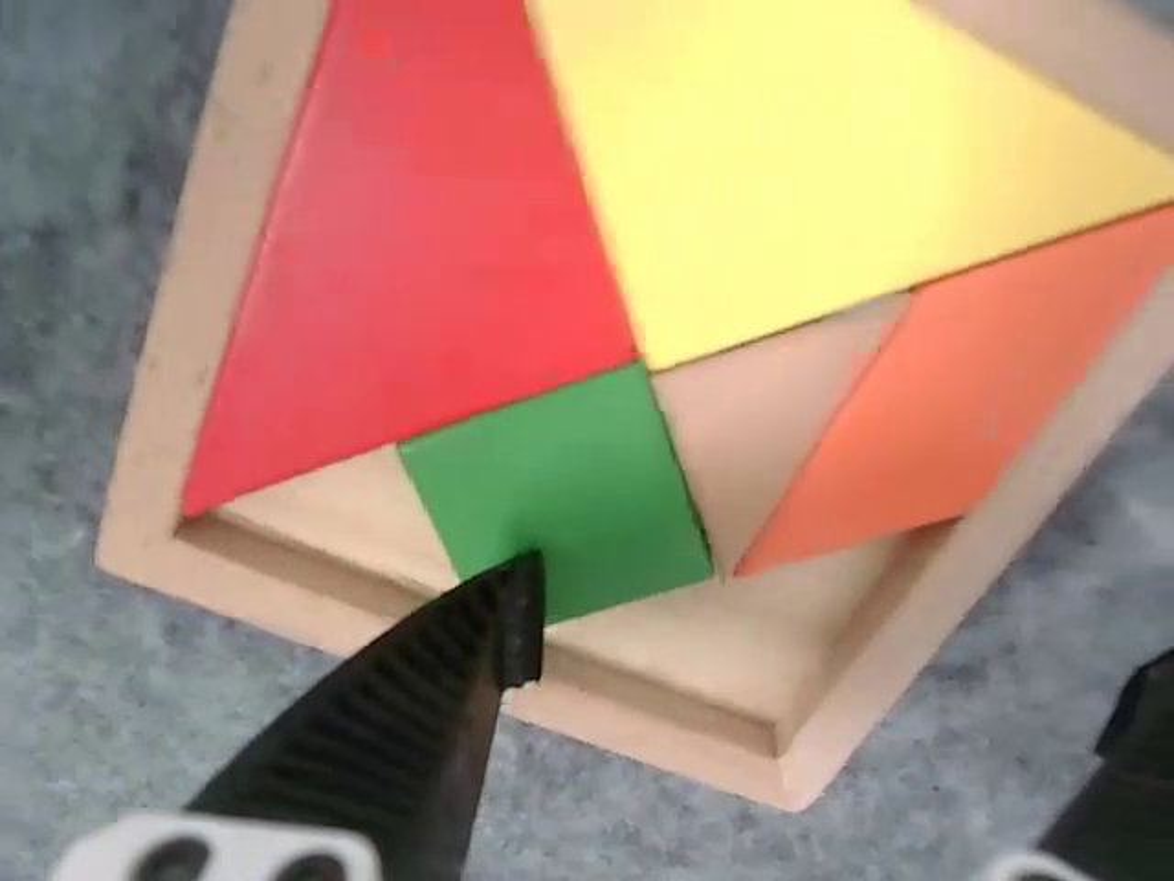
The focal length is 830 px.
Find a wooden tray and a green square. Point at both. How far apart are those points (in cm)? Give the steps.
Wooden tray: pixel (167, 533), depth: about 12.3 cm
Green square: pixel (560, 485), depth: about 12.0 cm
Difference across the image: about 5.8 cm
Depth difference = 12.3 - 12.0 = 0.3 cm
Distance = sqrt(difference across the image^2 + depth difference^2) = sqrt(5.8^2 + 0.3^2) = 5.8 cm
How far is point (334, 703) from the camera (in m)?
0.090
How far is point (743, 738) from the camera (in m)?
0.141
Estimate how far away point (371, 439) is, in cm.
11.9
